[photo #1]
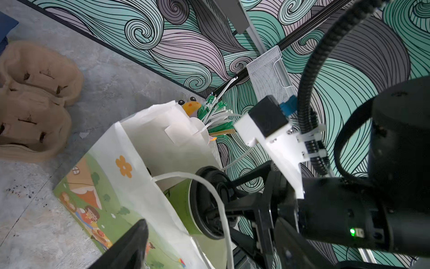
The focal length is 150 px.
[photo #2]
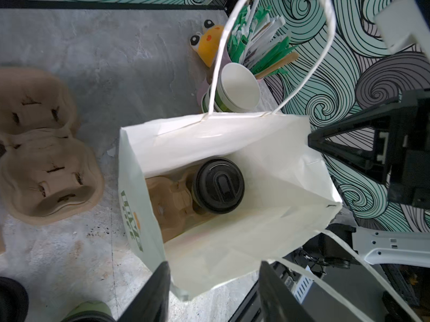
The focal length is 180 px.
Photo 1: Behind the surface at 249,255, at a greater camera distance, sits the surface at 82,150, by 7.7 in.
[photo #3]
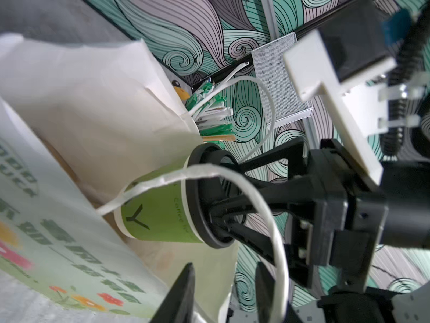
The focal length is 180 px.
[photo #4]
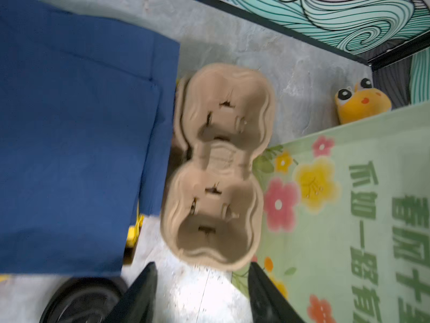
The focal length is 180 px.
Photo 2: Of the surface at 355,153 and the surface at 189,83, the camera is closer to the surface at 355,153.
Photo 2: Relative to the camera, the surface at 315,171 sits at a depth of 9.1 in.
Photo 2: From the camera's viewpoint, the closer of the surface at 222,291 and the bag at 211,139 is the bag at 211,139.
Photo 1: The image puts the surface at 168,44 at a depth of 23.8 in.
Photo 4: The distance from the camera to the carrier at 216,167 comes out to 8.1 in.
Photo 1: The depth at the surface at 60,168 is 12.0 in.
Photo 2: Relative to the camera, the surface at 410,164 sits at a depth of 5.5 in.
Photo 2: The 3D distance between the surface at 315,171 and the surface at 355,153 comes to 2.0 in.
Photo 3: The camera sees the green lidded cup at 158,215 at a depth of 6.1 in.
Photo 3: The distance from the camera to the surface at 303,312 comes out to 13.0 in.
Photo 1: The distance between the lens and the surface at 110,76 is 18.5 in.
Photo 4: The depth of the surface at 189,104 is 8.3 in.
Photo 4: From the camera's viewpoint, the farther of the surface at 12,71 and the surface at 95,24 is the surface at 95,24.
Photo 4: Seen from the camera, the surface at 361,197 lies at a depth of 6.4 in.
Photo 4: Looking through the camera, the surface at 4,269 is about 5.3 in away.
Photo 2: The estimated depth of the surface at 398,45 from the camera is 5.3 in.
